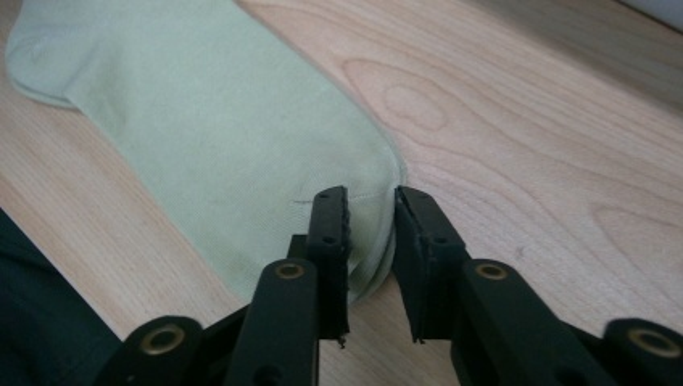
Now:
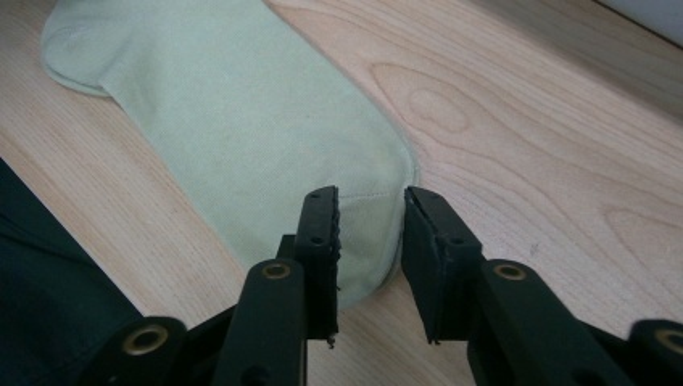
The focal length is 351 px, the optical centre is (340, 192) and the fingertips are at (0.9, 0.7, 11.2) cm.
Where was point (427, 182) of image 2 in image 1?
[410, 183]
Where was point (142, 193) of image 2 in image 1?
[112, 206]
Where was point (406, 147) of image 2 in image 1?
[389, 145]
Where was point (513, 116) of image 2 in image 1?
[493, 111]
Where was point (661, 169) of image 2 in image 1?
[655, 163]
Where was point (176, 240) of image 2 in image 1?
[146, 253]
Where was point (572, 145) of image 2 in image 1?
[558, 140]
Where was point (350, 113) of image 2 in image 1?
[327, 111]
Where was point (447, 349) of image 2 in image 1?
[431, 348]
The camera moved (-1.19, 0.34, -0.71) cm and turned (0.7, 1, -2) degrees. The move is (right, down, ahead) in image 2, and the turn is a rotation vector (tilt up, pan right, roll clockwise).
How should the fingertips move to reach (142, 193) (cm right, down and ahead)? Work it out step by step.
In image 1: (112, 206)
Lens distortion: small
Corrected for the turn = (112, 206) rotated by (-0.7, -1, 2) degrees = (103, 202)
Disparity in x = 103 - 142 = -39 px
Pixels from centre = 103 - 340 = -237 px
Depth = (focal length * move right - pixels from centre * move ahead) / disparity = (351 * (-1.19) - (-237) * (-0.71)) / (-39) = (-417.69 - 168.27) / (-39) = -585.96 / (-39) = 15.0 cm
Right of the camera = (x - centre x) * depth / focal length = (142 - 340) * 15.0 / 351 = -8.5 cm
Down from the camera = (y - centre y) * depth / focal length = (193 - 192) * 15.0 / 351 = 0.0 cm
From the fingertips = (right, down, depth) - fingertips = (-8.5, 0.0, 15.0) - (0.9, 0.7, 11.2) = (-9.4, -0.7, 3.8) cm
If I closed now, would that point be between the fingertips? no
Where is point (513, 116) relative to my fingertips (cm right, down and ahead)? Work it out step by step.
In image 1: (493, 111)
Lens distortion: small
Corrected for the turn = (493, 111) rotated by (-0.7, -1, 2) degrees = (488, 121)
Disparity in x = 488 - 513 = -25 px
Pixels from centre = 488 - 340 = 148 px
Depth = (focal length * move right - pixels from centre * move ahead) / disparity = (351 * (-1.19) - 148 * (-0.71)) / (-25) = (-417.69 - (-105.08)) / (-25) = -312.61 / (-25) = 12.5 cm
Right of the camera = (x - centre x) * depth / focal length = (513 - 340) * 12.5 / 351 = 6.2 cm
Down from the camera = (y - centre y) * depth / focal length = (116 - 192) * 12.5 / 351 = -2.7 cm
From the fingertips = (right, down, depth) - fingertips = (6.2, -2.7, 12.5) - (0.9, 0.7, 11.2) = (5.3, -3.4, 1.3) cm
If I closed now, would that point be between the fingertips? no
